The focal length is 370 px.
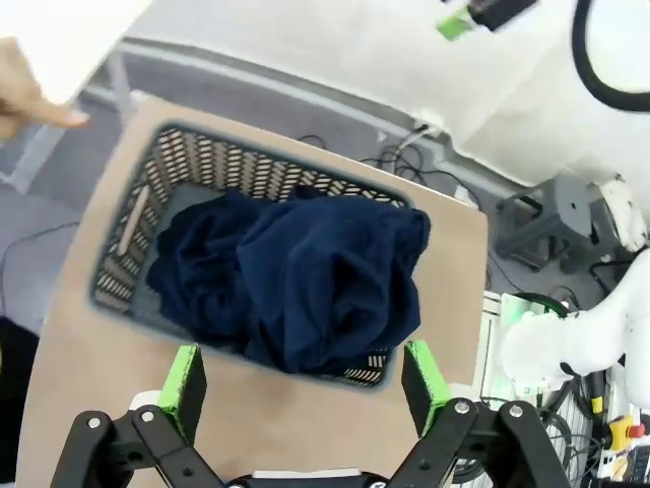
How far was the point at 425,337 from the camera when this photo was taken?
1.648ft

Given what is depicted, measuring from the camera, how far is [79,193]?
4.131ft

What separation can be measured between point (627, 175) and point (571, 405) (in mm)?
1479

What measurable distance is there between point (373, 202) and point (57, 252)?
4.460 feet

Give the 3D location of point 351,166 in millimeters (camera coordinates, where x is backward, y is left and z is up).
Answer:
(-561, -51, 131)

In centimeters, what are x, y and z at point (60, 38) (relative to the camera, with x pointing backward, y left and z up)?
(-49.1, 49.4, 40.6)

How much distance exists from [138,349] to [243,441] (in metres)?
0.170

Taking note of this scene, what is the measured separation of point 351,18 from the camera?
1221 millimetres

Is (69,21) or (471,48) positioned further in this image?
(471,48)

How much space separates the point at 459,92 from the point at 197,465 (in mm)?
1658

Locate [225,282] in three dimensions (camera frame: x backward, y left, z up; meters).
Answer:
(-0.376, 0.097, -0.033)

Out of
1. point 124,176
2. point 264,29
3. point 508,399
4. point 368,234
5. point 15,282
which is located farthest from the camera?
point 264,29

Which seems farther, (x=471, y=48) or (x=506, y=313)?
(x=471, y=48)

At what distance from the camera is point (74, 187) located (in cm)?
126.2

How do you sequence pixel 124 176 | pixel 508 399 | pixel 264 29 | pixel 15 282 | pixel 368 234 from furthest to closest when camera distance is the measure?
pixel 264 29
pixel 15 282
pixel 508 399
pixel 124 176
pixel 368 234

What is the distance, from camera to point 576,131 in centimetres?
135.5

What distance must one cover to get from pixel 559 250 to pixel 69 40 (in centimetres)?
208.1

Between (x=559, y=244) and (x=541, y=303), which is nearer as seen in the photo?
(x=541, y=303)

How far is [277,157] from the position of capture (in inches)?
15.09

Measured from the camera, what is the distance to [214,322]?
36.6cm

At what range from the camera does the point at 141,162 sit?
34.9 cm

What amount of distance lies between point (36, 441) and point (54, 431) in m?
0.037

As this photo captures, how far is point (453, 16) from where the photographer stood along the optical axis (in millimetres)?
284
